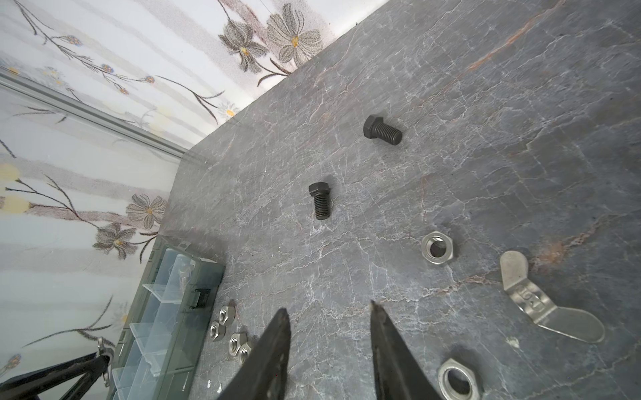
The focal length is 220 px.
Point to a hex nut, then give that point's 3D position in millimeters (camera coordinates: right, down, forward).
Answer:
(436, 247), at (89, 43, 187)

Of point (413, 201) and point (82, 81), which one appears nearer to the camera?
point (413, 201)

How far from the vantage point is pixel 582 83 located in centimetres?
16.3

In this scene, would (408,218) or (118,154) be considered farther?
(118,154)

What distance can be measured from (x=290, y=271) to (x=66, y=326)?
26.74 inches

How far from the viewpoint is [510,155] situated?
17.7 centimetres

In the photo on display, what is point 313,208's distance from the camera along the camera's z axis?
0.973ft

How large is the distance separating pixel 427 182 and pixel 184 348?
15.78 inches

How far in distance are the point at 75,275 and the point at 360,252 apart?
30.38 inches

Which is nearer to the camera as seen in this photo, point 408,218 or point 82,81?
point 408,218

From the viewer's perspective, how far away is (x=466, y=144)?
0.201 meters

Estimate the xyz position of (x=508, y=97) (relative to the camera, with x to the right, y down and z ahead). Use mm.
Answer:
(151, -74, 191)

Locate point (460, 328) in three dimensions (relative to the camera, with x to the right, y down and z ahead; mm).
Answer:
(96, 93, 165)

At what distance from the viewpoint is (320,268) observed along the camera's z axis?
25.9 cm

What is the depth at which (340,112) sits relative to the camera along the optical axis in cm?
32.3

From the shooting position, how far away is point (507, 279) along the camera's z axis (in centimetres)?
15.1

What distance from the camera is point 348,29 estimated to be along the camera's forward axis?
1.326 feet

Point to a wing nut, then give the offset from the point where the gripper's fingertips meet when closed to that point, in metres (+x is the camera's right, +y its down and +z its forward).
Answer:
[541, 304], offset (0.125, 0.012, 0.038)

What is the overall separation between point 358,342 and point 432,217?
12.6cm
